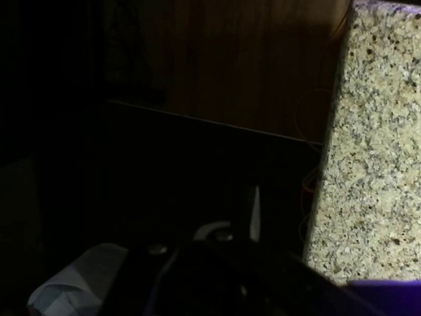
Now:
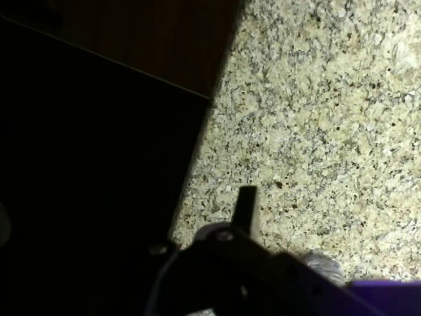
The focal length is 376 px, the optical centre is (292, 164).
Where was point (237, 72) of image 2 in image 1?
[341, 145]
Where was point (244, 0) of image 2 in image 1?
[339, 81]
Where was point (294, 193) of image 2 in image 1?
[413, 248]
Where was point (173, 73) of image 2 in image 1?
[263, 121]
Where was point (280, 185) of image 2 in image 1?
[397, 242]
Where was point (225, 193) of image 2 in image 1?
[345, 254]
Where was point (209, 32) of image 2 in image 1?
[291, 78]
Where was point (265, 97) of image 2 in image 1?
[371, 163]
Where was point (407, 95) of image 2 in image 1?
out of view
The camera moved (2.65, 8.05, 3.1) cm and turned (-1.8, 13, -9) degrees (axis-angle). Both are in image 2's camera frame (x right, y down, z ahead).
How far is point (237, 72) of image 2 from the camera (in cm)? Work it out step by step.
Match in image 1: (341, 145)
Lens distortion: small
Without the rotation = (341, 145) rotated by (1.8, -13, 9) degrees = (259, 134)
Shift in y = 134 - 72 = 62 px
Pixels from centre = 134 - 164 = -30 px
Depth = (focal length * move down - pixels from centre * move ahead) / shift = (376 * 8.05 - (-30) * 3.1) / 62 = (3026.8 - (-93)) / 62 = 3119.8 / 62 = 50.3 cm
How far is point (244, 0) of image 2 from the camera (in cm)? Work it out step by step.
Match in image 1: (339, 81)
Lens distortion: small
Without the rotation = (339, 81) rotated by (1.8, -13, 9) degrees = (267, 71)
Shift in y = 71 - 0 = 71 px
Pixels from centre = 71 - 164 = -93 px
Depth = (focal length * move down - pixels from centre * move ahead) / shift = (376 * 8.05 - (-93) * 3.1) / 71 = (3026.8 - (-288.3)) / 71 = 3315.1 / 71 = 46.7 cm
